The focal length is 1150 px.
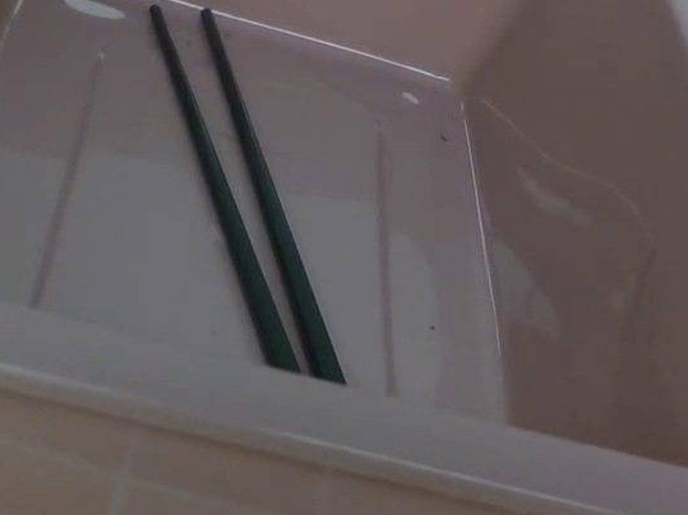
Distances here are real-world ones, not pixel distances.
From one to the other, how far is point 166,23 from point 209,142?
0.070m

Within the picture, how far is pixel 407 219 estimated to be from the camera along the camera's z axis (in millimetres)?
390

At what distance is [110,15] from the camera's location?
413mm

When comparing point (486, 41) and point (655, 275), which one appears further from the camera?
point (486, 41)

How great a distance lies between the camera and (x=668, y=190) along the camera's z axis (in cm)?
31.0

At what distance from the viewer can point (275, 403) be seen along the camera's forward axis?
0.178 metres

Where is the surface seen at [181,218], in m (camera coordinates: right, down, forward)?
(-0.049, -0.012, 0.346)

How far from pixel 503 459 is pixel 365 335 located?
152 mm

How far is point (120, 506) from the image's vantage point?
22.7cm

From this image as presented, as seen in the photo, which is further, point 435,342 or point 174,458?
point 435,342

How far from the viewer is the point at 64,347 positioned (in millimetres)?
172

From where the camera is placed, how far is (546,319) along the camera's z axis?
1.123 ft

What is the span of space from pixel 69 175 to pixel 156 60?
77 millimetres

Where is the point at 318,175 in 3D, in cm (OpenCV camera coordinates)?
(-0.9, -2.7, 38.9)

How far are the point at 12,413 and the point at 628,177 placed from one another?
19.7cm

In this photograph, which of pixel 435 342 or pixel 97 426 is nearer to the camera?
pixel 97 426

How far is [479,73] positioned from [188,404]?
0.995 feet

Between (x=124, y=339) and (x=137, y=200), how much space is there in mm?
173

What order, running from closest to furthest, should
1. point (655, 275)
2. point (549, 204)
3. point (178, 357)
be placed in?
point (178, 357), point (655, 275), point (549, 204)

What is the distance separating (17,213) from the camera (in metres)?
0.322

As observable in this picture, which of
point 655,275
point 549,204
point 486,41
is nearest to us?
point 655,275

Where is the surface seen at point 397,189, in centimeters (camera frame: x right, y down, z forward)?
(1.8, -2.3, 40.0)

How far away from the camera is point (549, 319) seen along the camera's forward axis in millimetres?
341
